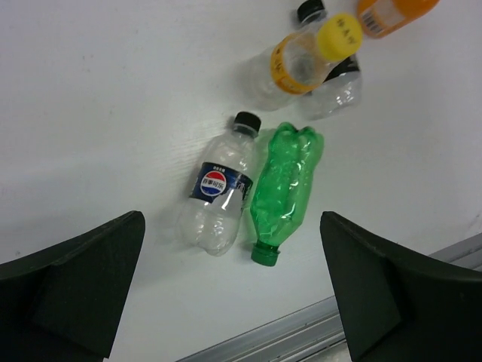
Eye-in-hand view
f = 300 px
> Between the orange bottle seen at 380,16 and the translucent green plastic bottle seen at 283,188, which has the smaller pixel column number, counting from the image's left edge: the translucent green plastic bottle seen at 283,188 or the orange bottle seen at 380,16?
the translucent green plastic bottle
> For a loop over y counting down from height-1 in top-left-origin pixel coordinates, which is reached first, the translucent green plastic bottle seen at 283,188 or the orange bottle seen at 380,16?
the translucent green plastic bottle
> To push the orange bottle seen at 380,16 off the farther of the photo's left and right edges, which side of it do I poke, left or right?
right
